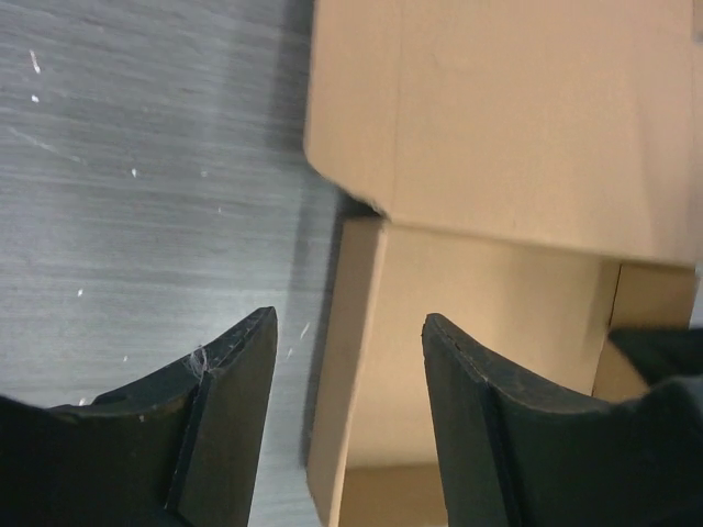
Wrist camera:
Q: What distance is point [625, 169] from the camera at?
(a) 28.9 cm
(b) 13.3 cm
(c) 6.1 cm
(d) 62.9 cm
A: a
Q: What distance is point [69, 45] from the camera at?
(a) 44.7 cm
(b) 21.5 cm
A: b
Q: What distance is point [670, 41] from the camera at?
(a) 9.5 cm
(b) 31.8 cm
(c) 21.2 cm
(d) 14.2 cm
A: b
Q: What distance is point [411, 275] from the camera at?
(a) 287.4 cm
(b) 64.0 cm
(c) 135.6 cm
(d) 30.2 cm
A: d
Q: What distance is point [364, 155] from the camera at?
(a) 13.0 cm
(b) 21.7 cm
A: b
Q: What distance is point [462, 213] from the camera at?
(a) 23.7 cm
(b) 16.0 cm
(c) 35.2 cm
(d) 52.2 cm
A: a
